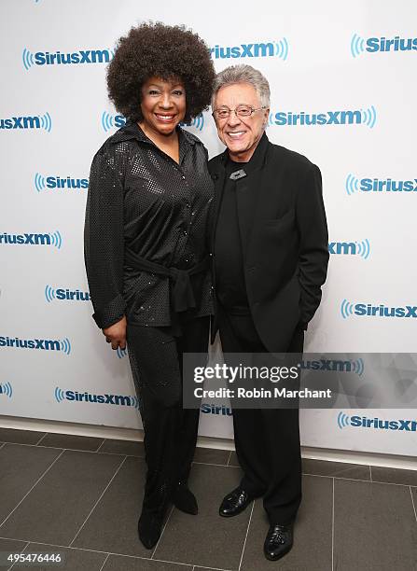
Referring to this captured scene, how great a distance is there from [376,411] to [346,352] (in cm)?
31

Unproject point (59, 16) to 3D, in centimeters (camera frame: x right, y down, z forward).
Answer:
(-59, -106, 230)

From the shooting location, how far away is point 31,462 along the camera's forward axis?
2.67 metres

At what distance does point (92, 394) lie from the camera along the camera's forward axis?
9.18ft

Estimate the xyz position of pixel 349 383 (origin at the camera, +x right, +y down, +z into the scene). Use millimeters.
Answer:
(607, 424, 2512)

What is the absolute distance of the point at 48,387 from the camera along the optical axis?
285 cm

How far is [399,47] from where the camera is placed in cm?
207

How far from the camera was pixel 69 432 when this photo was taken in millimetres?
2918

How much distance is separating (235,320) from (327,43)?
106cm

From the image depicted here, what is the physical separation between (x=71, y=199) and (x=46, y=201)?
0.41 ft

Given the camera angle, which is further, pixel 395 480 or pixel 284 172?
pixel 395 480

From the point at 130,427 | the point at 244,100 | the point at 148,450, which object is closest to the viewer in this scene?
the point at 244,100

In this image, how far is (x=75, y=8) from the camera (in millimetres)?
2281

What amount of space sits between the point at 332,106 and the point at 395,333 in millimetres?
940

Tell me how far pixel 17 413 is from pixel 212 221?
162 cm

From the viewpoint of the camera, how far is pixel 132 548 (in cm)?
212

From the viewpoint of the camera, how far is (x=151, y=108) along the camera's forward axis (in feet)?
6.12

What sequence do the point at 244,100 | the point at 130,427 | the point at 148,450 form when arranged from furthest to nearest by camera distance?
1. the point at 130,427
2. the point at 148,450
3. the point at 244,100

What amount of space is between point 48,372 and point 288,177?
63.3 inches

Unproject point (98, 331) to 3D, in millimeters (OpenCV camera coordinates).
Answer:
(-507, 213, 2686)

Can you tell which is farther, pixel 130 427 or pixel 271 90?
pixel 130 427

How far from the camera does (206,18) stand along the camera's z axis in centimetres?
218

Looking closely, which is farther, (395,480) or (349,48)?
(395,480)
